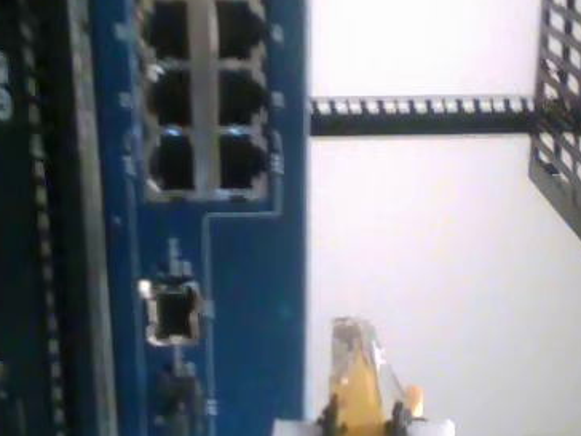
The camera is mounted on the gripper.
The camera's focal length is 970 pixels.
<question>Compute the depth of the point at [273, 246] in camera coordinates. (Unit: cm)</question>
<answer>The distance from the camera to the point at [273, 246] is 21.0 centimeters.</answer>
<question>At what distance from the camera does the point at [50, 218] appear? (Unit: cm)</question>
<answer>In this image, the depth of the point at [50, 218] is roughly 19.7 centimeters.</answer>
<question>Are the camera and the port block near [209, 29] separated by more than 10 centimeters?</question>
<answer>Yes.</answer>
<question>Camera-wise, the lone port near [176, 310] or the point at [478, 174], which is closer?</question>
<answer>Of the lone port near [176, 310] and the point at [478, 174], the one in front from the camera's view is the lone port near [176, 310].</answer>
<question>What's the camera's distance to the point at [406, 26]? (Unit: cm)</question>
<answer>Relative to the camera, the point at [406, 26] sits at a depth of 281.3 centimeters.</answer>
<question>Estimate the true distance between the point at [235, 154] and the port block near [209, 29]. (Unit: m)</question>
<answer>Between the point at [235, 154] and the port block near [209, 29], the distance is 0.026 meters.</answer>
